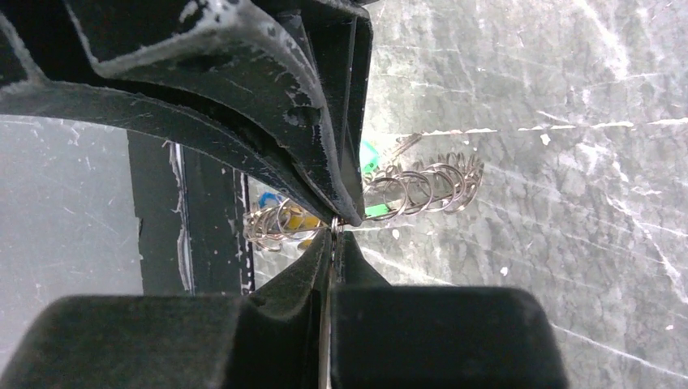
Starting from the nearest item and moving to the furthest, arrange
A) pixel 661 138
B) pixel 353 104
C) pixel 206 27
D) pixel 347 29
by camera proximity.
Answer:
pixel 206 27 → pixel 347 29 → pixel 353 104 → pixel 661 138

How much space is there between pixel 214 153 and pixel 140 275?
320 millimetres

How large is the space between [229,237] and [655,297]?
0.361 m

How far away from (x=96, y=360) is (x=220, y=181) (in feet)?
1.029

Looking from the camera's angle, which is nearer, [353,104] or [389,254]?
[353,104]

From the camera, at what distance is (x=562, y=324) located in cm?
28.8

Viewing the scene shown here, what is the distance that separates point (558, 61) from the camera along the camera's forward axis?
0.271 meters

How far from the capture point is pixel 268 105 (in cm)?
7.4

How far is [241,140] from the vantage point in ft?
0.291

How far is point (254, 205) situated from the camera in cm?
32.3

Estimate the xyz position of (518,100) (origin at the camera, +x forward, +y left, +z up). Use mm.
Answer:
(278, -134, 73)

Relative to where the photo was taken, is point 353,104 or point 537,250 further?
point 537,250

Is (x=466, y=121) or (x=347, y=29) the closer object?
(x=347, y=29)

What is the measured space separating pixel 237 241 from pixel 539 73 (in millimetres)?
296

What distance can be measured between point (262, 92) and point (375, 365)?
0.055 m

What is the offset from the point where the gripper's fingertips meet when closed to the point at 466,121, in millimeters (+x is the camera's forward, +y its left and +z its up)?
(137, -101, 77)

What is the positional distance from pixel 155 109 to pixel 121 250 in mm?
348

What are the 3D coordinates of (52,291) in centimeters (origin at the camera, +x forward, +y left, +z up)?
(37.1, 31.7, -10.5)

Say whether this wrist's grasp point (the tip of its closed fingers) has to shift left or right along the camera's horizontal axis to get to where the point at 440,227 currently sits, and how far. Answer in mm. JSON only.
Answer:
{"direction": "right", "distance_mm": 82}

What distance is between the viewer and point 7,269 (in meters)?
0.379

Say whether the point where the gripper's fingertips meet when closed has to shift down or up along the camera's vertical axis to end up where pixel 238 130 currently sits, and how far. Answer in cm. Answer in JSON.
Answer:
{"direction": "up", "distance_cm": 3.4}

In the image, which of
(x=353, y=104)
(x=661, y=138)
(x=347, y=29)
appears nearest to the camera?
(x=347, y=29)

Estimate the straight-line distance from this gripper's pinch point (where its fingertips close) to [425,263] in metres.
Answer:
0.174

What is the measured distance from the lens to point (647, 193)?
269mm

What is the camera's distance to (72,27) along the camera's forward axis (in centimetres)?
5.1

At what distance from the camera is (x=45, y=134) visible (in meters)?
0.354

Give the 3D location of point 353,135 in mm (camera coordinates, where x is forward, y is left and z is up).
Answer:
(141, -1, 23)
